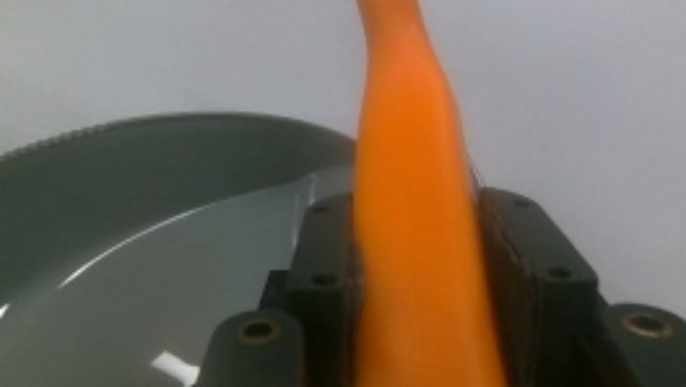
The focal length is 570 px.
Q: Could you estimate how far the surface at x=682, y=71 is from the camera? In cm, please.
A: 22.8 cm.
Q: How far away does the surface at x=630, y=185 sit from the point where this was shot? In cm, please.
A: 18.5 cm.
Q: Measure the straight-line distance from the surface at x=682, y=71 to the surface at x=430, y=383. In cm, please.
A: 21.3 cm.
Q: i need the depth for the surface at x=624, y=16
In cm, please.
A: 26.2 cm.
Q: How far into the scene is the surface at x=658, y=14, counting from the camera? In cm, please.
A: 26.2 cm.
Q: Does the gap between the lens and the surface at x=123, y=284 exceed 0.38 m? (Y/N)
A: N.
